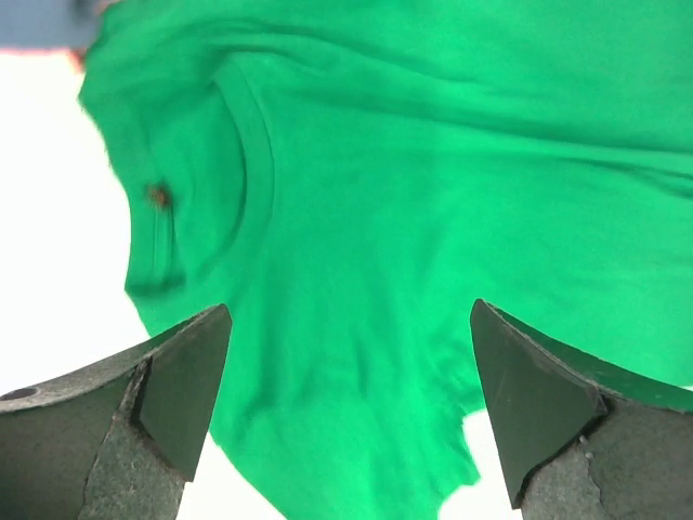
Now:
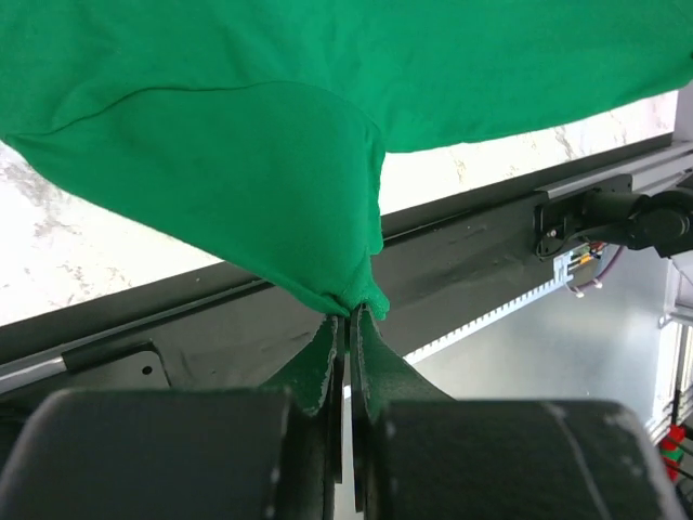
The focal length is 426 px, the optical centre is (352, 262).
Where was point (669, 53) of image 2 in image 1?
out of view
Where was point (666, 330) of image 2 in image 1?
out of view
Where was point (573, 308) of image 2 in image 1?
out of view
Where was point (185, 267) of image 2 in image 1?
out of view
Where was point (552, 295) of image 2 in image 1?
out of view
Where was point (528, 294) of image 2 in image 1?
out of view
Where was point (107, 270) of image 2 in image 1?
out of view
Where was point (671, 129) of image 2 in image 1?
out of view
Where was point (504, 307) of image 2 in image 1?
out of view
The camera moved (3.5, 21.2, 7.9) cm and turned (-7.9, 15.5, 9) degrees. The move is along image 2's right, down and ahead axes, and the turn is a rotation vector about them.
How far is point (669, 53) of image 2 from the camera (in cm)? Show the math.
In image 1: out of view, so can't triangulate
Depth ≈ 32.1 cm
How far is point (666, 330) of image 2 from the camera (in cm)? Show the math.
In image 1: out of view, so can't triangulate
Depth ≈ 76.0 cm
